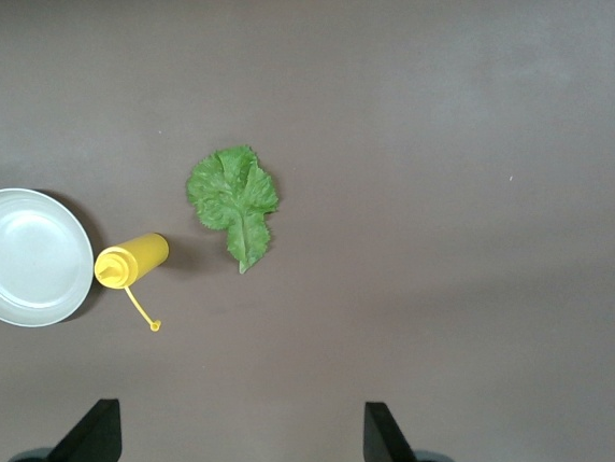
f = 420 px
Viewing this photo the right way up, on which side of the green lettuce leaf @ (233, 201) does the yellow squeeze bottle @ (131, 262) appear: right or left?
Left
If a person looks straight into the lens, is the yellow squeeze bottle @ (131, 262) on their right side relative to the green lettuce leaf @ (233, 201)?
Yes
